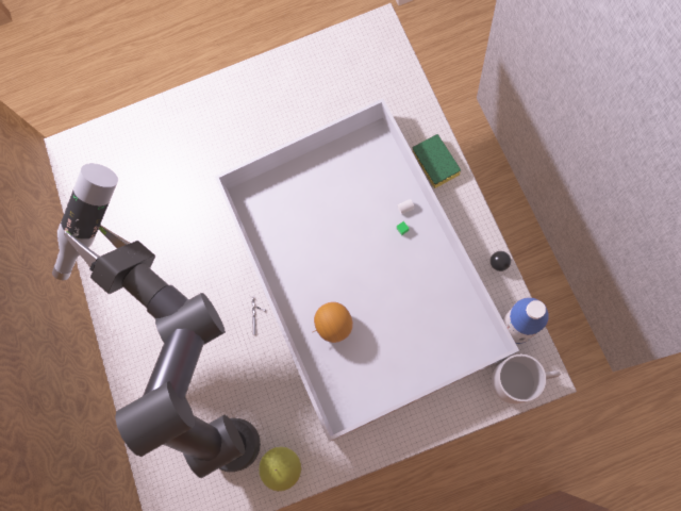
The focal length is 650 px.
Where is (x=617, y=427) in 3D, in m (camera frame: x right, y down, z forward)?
(0.814, 0.505, 1.895)

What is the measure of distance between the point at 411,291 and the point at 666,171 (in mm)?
541

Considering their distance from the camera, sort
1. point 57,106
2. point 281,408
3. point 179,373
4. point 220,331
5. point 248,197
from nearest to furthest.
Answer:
point 179,373, point 220,331, point 281,408, point 248,197, point 57,106

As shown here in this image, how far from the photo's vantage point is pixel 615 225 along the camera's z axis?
5.030 ft

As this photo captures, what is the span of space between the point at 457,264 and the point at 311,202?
0.345 m

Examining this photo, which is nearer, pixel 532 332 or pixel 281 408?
pixel 532 332

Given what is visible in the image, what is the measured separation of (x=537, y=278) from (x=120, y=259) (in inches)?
54.64

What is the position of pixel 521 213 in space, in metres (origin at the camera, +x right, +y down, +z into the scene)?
(0.589, -0.136, 2.094)

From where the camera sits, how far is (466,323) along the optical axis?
4.334 ft

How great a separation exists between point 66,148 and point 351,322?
0.808 m

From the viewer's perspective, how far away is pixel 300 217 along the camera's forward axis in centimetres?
141.8

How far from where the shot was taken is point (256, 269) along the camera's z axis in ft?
4.332

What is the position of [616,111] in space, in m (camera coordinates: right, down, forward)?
(0.566, -0.296, 1.324)

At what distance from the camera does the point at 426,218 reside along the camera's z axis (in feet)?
4.555

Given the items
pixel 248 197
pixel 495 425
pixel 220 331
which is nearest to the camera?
pixel 220 331

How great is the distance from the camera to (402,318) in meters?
1.336

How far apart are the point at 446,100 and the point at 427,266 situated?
104.6 centimetres

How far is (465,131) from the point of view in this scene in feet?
7.183

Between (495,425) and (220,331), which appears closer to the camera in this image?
(220,331)

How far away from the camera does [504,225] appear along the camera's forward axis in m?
2.090

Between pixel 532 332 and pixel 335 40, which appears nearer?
pixel 532 332

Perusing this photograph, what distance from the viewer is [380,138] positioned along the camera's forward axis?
4.751 ft

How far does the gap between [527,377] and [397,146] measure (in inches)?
22.26
